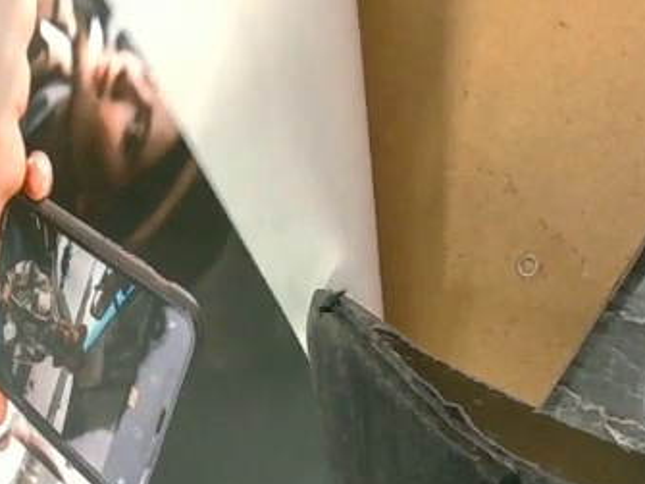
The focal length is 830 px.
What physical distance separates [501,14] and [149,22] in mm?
104

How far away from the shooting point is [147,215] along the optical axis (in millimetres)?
229

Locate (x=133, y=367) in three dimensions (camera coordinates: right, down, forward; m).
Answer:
(-0.054, 0.036, 0.233)

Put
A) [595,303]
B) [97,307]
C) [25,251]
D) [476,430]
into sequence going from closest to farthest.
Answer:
[476,430]
[595,303]
[97,307]
[25,251]

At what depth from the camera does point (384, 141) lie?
0.601 feet

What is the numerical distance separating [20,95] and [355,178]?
0.469 ft

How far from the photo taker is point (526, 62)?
0.540 ft

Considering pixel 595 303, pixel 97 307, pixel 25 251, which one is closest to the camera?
pixel 595 303

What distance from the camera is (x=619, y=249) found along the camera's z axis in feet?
0.506

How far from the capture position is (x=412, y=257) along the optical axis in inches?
7.03

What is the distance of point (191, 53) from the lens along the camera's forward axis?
0.714 ft

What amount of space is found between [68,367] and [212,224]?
0.078 metres

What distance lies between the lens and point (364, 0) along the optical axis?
0.186 meters

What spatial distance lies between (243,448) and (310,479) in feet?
0.070

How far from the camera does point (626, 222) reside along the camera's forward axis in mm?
153

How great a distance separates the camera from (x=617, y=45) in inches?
6.10

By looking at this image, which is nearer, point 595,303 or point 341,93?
point 595,303

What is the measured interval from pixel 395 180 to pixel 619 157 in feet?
0.144

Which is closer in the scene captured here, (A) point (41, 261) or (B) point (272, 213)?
(B) point (272, 213)

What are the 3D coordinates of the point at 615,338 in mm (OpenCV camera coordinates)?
(48, 16, 155)

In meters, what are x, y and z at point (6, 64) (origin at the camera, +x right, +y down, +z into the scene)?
(-0.111, -0.063, 0.277)

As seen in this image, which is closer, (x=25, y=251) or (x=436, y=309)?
(x=436, y=309)

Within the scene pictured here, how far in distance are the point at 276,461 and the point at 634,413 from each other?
0.080 metres
